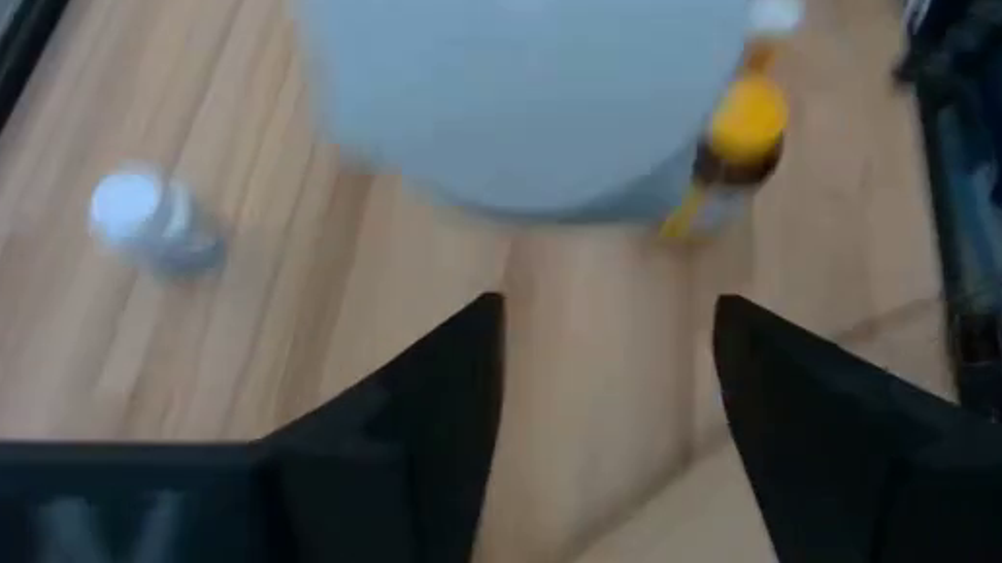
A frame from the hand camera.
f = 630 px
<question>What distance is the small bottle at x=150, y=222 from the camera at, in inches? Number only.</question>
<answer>14.6</answer>
